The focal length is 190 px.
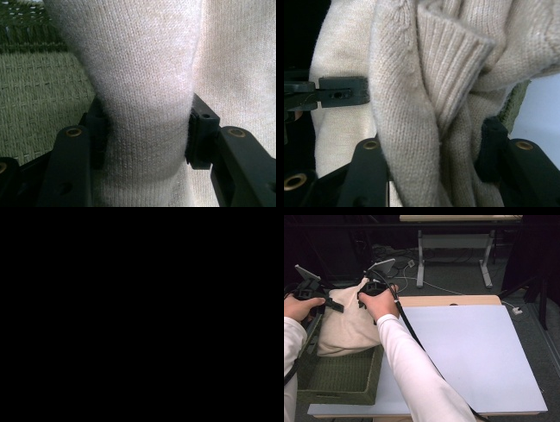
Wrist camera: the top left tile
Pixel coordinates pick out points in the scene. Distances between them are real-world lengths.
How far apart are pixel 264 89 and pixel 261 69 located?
0.012 meters

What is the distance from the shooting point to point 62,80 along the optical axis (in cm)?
28.4

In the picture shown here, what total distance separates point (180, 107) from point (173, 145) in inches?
0.68

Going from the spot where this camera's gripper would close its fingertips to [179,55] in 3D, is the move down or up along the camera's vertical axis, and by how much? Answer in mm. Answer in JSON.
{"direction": "up", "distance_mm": 22}

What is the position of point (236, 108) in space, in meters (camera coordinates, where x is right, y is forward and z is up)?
(0.061, 0.116, -0.003)

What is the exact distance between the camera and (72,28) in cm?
6.8

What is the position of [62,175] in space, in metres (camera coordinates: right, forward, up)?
(-0.022, 0.053, -0.021)

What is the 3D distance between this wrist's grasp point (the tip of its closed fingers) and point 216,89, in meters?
0.043

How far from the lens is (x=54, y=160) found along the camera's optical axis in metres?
0.059

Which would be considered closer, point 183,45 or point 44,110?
point 183,45

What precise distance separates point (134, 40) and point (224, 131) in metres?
0.050

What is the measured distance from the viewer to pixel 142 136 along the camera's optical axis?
77 millimetres

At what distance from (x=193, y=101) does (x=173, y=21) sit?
4.1 cm

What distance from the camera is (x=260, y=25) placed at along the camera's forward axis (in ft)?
0.340

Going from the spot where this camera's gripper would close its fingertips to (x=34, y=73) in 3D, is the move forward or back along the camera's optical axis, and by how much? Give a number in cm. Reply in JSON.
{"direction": "forward", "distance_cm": 15.4}

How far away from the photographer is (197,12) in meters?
0.081

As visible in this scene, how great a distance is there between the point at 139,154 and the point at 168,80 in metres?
0.033

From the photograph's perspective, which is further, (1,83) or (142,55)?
(1,83)

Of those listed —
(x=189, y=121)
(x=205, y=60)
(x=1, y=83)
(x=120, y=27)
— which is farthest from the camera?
(x=1, y=83)

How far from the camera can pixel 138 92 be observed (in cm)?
7.2

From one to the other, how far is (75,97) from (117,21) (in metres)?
0.246

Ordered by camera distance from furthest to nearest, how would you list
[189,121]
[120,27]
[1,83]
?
[1,83] > [189,121] > [120,27]

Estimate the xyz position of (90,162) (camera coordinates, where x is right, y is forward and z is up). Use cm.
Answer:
(-1.5, 6.0, -1.9)

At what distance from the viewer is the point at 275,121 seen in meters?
0.119

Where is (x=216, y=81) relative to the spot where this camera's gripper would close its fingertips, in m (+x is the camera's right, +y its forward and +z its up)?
(0.041, 0.004, 0.015)

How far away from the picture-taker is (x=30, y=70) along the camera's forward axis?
0.866ft
